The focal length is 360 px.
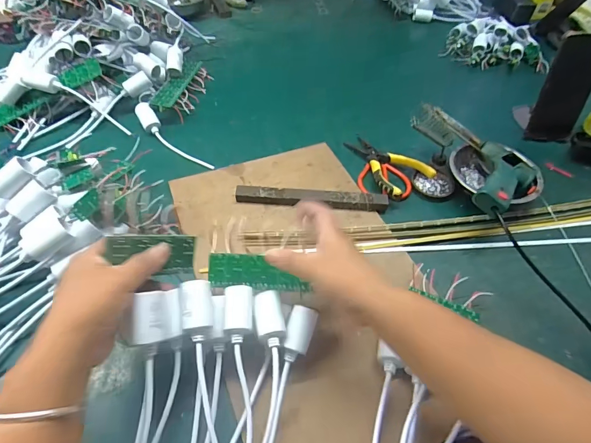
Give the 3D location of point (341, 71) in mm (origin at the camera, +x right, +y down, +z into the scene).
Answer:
(93, -304, 730)

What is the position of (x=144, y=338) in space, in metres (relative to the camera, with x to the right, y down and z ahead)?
(-0.125, 0.097, 0.298)

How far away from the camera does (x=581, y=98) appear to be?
1.863ft

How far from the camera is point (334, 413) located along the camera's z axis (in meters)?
0.36

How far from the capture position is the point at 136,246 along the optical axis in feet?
1.03

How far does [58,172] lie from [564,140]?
0.74 meters

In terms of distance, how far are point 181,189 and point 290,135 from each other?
21.1 cm

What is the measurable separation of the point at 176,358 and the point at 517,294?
383 millimetres

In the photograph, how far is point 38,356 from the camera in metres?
0.25

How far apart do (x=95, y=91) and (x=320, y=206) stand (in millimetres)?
464

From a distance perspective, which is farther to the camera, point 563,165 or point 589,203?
point 563,165

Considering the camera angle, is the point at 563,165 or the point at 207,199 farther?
the point at 563,165

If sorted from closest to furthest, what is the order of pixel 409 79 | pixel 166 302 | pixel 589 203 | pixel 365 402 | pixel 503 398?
pixel 503 398 < pixel 166 302 < pixel 365 402 < pixel 589 203 < pixel 409 79

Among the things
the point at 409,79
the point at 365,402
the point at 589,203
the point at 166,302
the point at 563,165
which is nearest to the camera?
the point at 166,302

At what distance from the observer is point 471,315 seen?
399mm

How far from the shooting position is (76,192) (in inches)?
16.55

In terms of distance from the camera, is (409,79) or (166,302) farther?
(409,79)

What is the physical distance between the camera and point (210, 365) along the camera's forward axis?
1.129ft

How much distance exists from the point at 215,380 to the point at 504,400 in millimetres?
240

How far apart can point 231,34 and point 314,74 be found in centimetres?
24.7

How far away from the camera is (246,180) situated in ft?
1.77

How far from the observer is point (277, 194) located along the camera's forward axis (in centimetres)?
50.8

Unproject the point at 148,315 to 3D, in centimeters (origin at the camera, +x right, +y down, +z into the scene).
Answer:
(-12.3, 7.9, 30.2)
